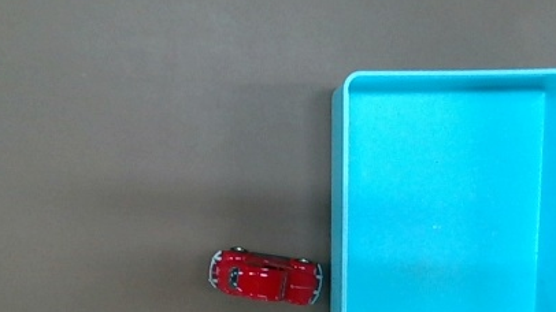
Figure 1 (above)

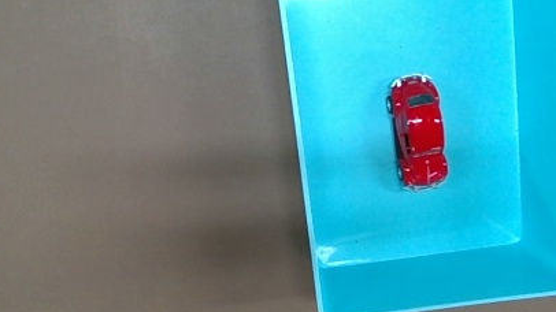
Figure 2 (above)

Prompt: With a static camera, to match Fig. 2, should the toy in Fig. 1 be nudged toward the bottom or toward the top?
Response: toward the top

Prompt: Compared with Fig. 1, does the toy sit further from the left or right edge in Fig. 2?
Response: left

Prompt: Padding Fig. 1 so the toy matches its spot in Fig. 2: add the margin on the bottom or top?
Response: bottom

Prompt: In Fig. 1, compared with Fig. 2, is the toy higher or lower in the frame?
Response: lower

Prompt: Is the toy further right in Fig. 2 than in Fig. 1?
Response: yes

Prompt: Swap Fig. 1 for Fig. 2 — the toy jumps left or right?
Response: right

